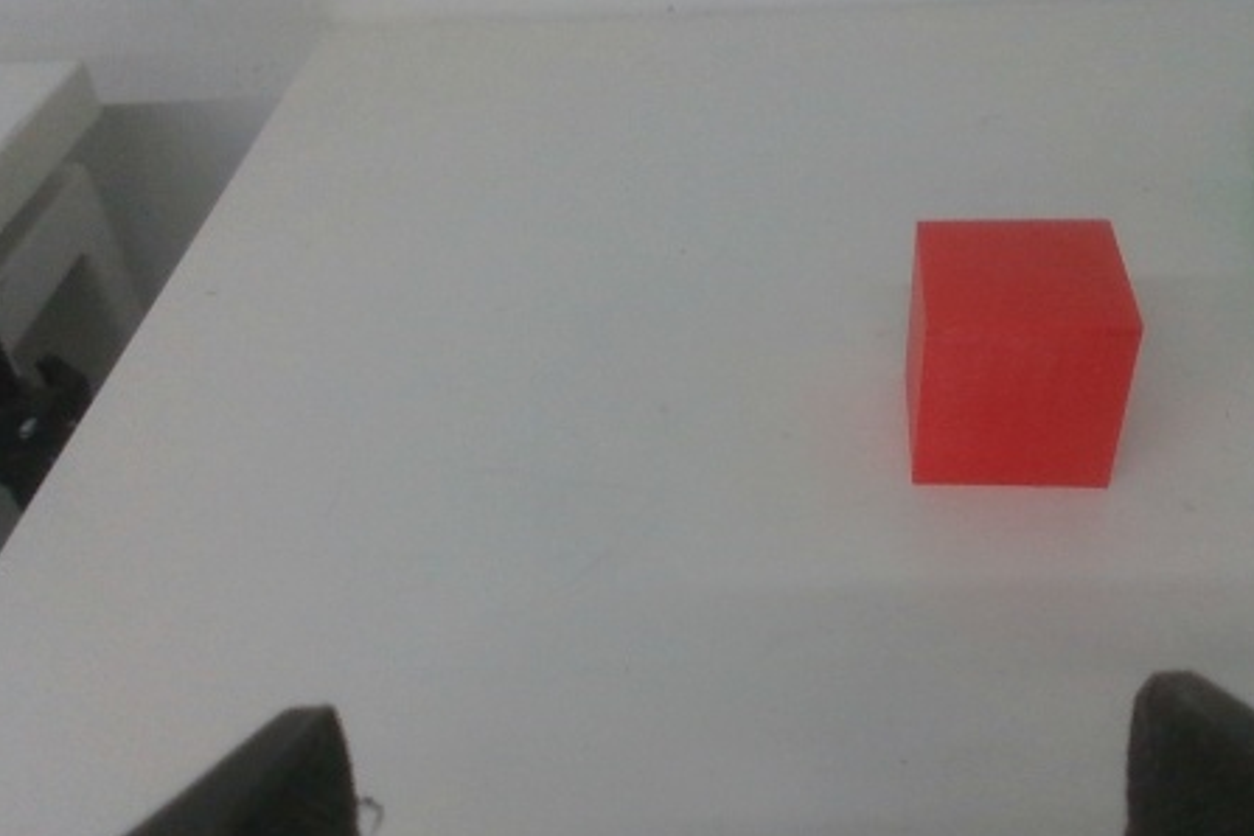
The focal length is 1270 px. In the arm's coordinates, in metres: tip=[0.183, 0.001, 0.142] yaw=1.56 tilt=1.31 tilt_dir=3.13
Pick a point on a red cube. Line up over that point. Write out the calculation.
Red cube: at (1019, 352)
Going straight down, the gripper lands: below the image
Gap right in the image ~ 0.067 m
Gap up in the image ~ 0.170 m
Image right, in the arm's axes = (cos(yaw), sin(yaw)) = (cos(1.56), sin(1.56)) = (0.011, 1.000)
Image up, in the arm's axes = (-sin(yaw), cos(yaw)) = (-1.000, 0.011)
Move = gap right * image right + gap up * image up = 0.067 * (0.011, 1.000) + 0.170 * (-1.000, 0.011) = (-0.169, 0.069) m
Target = tip + move = (0.183, 0.001) + (-0.169, 0.069) = (0.014, 0.070) m
Distance to move = sqrt((-0.169)**2 + 0.069**2) = 0.183 m
Lined up to begin with (within 0.02 m)? 0.183 >= 0.02, so no
